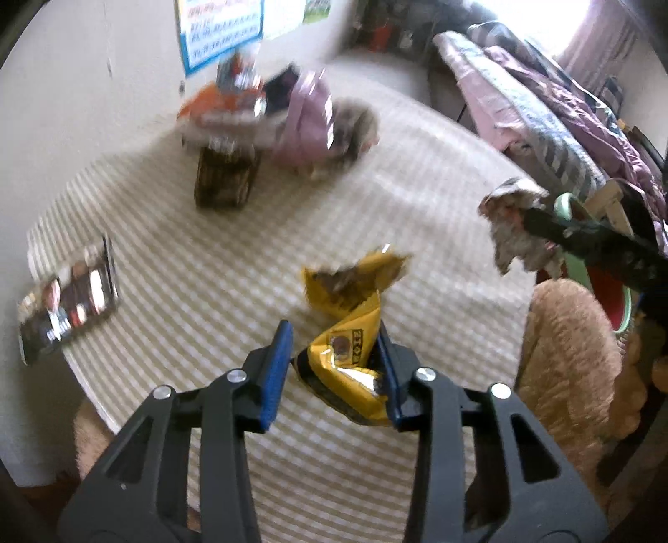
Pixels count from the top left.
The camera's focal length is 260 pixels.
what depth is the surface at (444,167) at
The camera is 273 mm from the surface at (444,167).
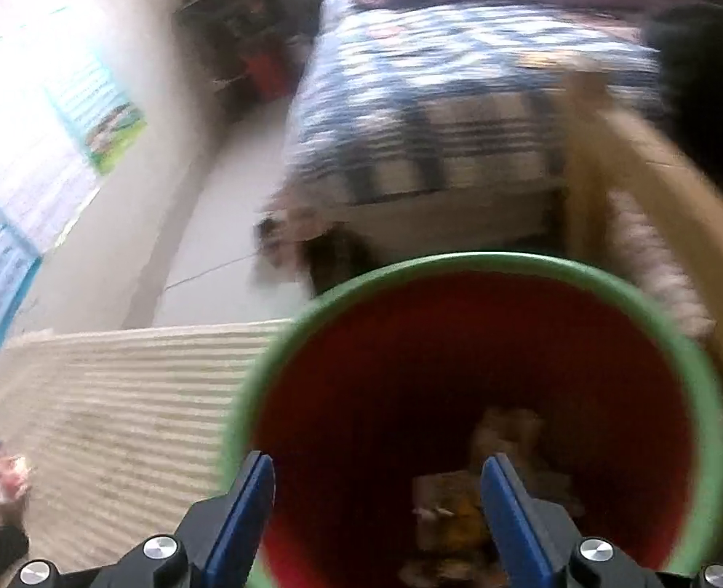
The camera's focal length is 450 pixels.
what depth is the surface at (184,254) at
The camera is 1414 mm from the surface at (184,254).
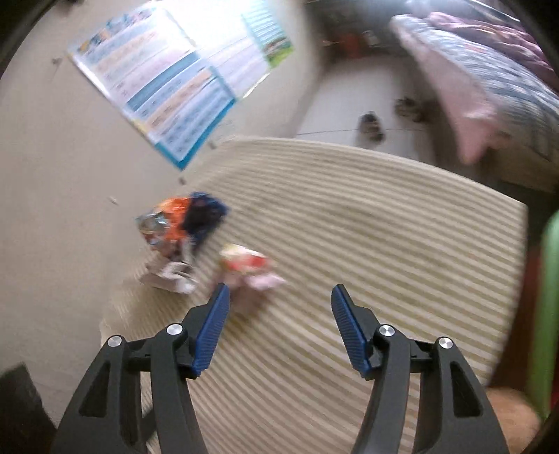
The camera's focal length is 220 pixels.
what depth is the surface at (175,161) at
The camera is 570 mm from the surface at (175,161).
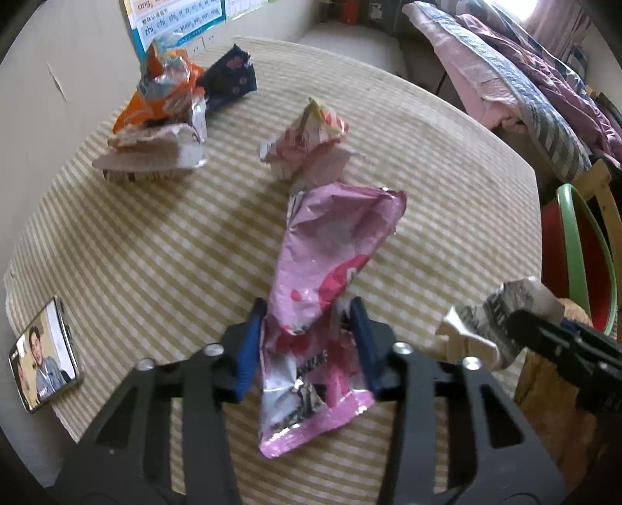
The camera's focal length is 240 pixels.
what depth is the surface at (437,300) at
The camera is 143 mm from the surface at (437,300).
